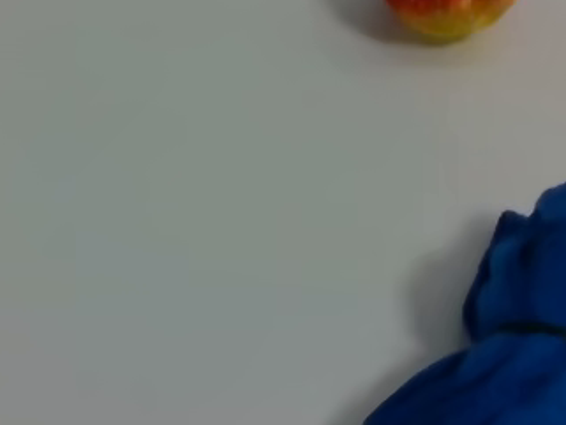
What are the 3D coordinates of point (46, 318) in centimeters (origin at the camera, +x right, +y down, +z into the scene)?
(-9.7, 4.3, 43.4)

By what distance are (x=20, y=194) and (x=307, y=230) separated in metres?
0.130

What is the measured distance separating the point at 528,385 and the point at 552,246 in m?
0.059

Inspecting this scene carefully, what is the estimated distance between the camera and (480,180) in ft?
1.640

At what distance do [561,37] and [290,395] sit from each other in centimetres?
26.2

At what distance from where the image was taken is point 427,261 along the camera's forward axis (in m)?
0.467

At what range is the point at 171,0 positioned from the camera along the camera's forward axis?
0.567m

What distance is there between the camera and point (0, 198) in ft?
1.546

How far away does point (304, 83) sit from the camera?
21.03 inches

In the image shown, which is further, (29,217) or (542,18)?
(542,18)

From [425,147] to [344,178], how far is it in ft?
0.147

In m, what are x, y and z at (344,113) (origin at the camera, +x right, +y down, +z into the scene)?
(0.030, -0.048, 0.523)

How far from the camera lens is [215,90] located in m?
0.526

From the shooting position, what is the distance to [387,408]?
39.0cm

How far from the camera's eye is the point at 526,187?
0.497 metres

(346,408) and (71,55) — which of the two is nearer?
(346,408)

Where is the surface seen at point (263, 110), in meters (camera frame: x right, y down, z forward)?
(-0.009, -0.050, 0.520)

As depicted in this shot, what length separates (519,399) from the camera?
1.190 ft

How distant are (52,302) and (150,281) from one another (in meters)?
0.042

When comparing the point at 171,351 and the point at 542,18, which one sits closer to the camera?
the point at 171,351

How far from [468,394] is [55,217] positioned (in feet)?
0.649
